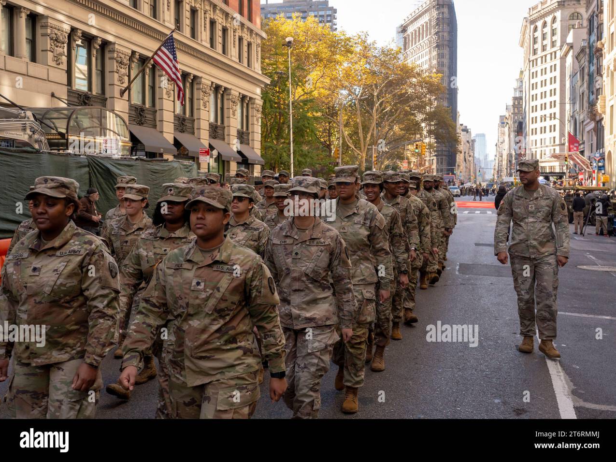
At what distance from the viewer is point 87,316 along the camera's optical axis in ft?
14.7

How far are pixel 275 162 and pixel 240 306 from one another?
4477 cm

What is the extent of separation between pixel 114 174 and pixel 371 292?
12.9 m

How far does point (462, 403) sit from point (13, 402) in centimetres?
404

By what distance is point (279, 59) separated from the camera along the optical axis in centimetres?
5316

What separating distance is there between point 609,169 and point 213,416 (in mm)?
66047

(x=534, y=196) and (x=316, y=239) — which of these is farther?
(x=534, y=196)

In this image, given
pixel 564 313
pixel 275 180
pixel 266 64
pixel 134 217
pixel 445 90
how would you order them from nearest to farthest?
pixel 134 217
pixel 564 313
pixel 275 180
pixel 266 64
pixel 445 90

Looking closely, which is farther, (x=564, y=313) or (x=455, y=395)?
(x=564, y=313)

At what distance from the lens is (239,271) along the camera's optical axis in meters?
4.04

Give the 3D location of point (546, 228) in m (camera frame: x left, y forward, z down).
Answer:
(-3.08, 8.41, -0.03)

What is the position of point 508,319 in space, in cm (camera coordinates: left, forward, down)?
(-323, 1049, 143)

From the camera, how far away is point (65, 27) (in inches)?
1004

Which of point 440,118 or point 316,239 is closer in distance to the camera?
point 316,239

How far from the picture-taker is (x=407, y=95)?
2328 inches

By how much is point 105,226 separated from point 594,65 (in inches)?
3018

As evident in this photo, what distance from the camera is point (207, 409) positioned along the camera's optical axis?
3.95m

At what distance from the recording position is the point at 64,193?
441 cm

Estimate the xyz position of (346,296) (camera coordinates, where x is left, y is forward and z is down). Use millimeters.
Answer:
(-331, 5663, 572)

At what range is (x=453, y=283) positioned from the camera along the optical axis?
14.4m

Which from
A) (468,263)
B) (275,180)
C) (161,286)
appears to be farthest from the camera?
(468,263)

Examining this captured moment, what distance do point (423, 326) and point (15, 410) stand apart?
6.85 meters

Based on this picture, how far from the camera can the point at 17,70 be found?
22.9 m
